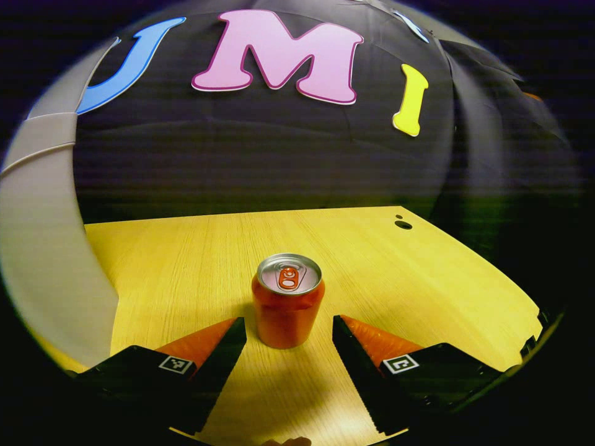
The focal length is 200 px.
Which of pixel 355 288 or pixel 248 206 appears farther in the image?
pixel 248 206

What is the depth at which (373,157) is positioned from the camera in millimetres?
494

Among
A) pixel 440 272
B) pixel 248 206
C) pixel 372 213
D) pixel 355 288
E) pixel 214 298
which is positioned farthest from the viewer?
pixel 372 213

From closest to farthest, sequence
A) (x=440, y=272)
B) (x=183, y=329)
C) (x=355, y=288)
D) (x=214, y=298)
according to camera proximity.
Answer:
1. (x=183, y=329)
2. (x=214, y=298)
3. (x=355, y=288)
4. (x=440, y=272)

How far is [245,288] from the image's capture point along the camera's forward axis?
0.272 meters

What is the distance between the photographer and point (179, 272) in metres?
0.278

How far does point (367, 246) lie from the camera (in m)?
0.407

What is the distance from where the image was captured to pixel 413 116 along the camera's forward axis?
1.454ft

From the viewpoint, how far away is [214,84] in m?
0.259

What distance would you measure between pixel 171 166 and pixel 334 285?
40.8 cm

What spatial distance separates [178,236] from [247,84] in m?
0.382

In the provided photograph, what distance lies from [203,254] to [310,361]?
0.270 metres

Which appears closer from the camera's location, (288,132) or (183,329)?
(183,329)

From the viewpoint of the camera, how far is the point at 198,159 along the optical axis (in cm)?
35.6

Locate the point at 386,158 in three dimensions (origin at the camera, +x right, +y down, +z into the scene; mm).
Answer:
(262, -217, 514)

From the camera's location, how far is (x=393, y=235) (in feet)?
1.542

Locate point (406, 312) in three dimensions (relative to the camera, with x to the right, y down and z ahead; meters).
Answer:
(0.170, 0.154, 0.242)

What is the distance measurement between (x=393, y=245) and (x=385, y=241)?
0.025 metres

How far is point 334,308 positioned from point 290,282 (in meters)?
0.142

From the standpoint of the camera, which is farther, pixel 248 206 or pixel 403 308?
pixel 248 206

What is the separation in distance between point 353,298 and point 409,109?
58.9cm

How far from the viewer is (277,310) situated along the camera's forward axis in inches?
5.70

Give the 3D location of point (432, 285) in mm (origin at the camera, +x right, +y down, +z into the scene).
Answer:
(262, 134, 301)
